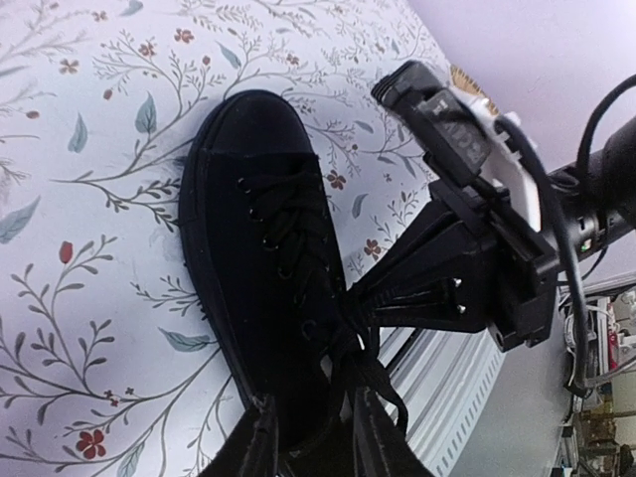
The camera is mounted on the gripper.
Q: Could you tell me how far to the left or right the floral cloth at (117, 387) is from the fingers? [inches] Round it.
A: 4 inches to the left
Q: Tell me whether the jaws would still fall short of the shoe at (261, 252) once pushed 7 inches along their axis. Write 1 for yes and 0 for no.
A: 0
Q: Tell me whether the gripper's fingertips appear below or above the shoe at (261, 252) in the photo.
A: below
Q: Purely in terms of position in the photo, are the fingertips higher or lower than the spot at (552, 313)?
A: lower
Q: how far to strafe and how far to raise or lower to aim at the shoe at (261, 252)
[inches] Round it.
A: 1 inch to the left and 0 inches up
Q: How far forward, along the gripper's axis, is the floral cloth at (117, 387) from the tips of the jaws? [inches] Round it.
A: roughly 1 inch
